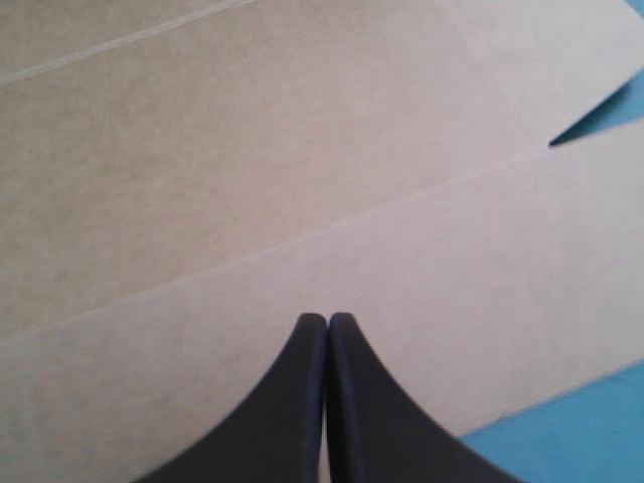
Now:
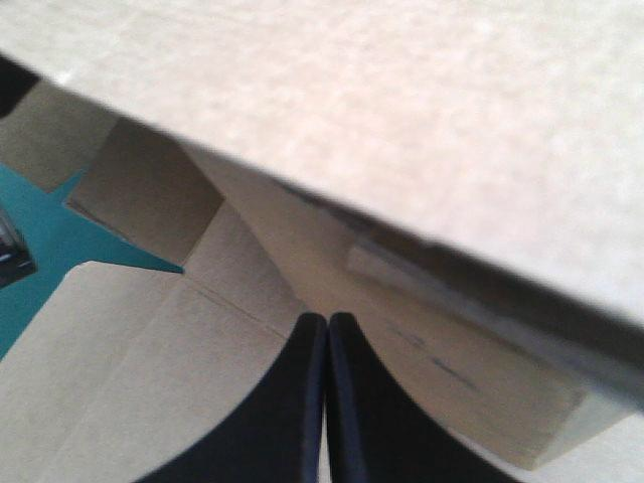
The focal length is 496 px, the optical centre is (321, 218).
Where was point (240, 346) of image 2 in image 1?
[202, 74]
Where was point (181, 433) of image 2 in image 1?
[148, 151]
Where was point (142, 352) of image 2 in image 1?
[81, 102]
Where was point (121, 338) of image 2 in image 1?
[49, 97]
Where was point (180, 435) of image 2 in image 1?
[147, 153]
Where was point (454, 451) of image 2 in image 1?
on the gripper
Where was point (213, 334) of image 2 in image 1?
[168, 72]
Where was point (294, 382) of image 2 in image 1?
on the gripper
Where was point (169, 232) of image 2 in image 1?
out of view
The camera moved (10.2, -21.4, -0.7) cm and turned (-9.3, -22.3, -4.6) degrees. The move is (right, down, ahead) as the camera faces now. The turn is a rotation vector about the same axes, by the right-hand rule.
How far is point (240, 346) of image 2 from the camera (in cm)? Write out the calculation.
In image 1: (202, 74)
Lens distortion: small
Corrected for the turn = (202, 74) rotated by (9.3, 22.3, 4.6) degrees = (413, -19)
Parallax in y = -19 - 346 = -365 px
Pixels from centre = -19 - 218 = -237 px
Depth = (focal length × move down - pixels from centre × move ahead) / parallax = (496 × (-21.4) - (-237) × (-0.7)) / (-365) = (-10614.4 - 165.9) / (-365) = -10780.3 / (-365) = 29.5 cm
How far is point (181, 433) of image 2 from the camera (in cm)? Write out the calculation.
In image 1: (148, 151)
Lens distortion: small
Corrected for the turn = (148, 151) rotated by (9.3, 22.3, 4.6) degrees = (354, 66)
Parallax in y = 66 - 433 = -367 px
Pixels from centre = 66 - 218 = -152 px
Depth = (focal length × move down - pixels from centre × move ahead) / parallax = (496 × (-21.4) - (-152) × (-0.7)) / (-367) = (-10614.4 - 106.4) / (-367) = -10720.8 / (-367) = 29.2 cm
